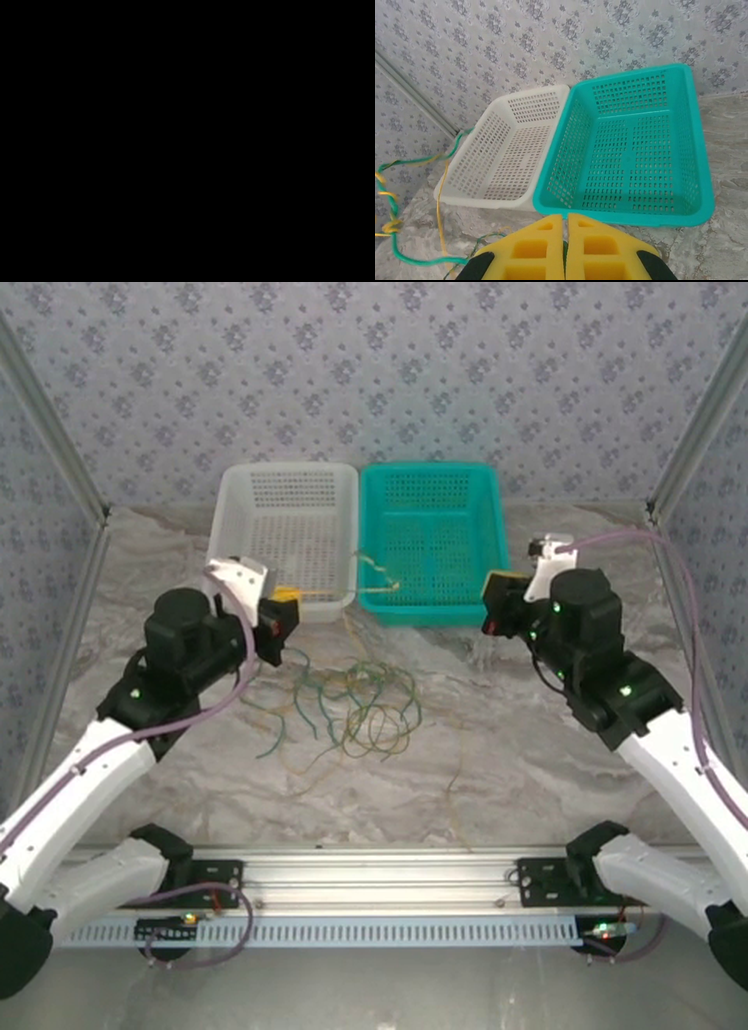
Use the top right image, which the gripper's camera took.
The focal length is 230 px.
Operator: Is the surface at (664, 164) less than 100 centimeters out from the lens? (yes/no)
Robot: yes
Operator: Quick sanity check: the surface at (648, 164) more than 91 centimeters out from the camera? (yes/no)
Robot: no
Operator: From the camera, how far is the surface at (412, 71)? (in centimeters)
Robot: approx. 73 centimeters
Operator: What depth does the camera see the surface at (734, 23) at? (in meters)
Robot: approx. 0.42 meters
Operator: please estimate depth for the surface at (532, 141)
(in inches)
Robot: approx. 26 inches
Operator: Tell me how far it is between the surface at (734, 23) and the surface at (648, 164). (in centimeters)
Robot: approx. 31 centimeters
